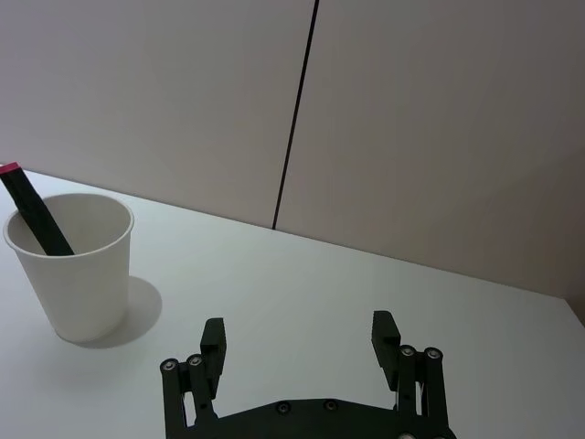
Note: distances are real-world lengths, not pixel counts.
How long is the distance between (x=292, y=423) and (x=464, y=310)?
1.368 ft

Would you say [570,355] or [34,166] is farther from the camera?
[34,166]

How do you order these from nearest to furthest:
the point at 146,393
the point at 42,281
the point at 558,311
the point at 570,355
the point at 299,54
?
1. the point at 42,281
2. the point at 146,393
3. the point at 299,54
4. the point at 570,355
5. the point at 558,311

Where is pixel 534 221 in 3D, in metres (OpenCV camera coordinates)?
(0.308, 0.002, 0.452)

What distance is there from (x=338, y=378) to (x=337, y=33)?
0.350 meters

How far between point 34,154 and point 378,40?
1.600 ft

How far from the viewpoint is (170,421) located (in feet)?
0.398

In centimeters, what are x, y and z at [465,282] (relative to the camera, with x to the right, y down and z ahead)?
(24.6, 8.8, 50.3)

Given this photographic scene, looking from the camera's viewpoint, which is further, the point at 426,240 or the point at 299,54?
the point at 426,240

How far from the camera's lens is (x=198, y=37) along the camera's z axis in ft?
1.297

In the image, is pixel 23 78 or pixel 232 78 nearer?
pixel 232 78

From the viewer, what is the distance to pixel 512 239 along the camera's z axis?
471mm

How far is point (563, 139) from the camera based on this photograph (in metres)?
0.393

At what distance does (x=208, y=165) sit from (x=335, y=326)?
0.862ft

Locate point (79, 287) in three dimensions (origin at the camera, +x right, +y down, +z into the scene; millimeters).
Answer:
(-164, 53, 277)

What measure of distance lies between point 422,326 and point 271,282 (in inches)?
7.32

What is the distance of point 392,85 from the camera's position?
392mm

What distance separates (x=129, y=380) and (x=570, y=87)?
509 millimetres

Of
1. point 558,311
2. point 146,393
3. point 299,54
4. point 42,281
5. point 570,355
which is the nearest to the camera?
point 42,281

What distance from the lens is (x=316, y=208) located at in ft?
1.616

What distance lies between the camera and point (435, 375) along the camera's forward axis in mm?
136

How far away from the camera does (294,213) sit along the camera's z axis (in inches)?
19.83

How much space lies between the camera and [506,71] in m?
0.366
